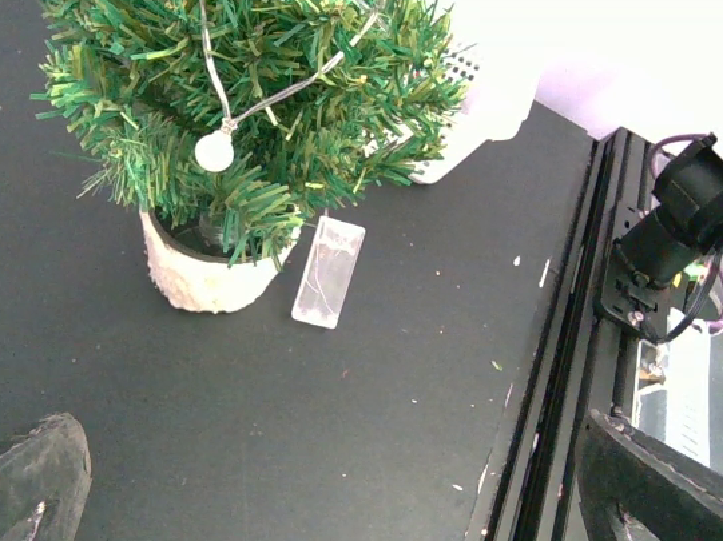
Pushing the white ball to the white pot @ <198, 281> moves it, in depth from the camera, farther
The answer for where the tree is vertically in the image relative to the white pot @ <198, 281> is up.
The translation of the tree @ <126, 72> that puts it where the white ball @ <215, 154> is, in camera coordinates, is 4 cm right, 4 cm down and 1 cm back.
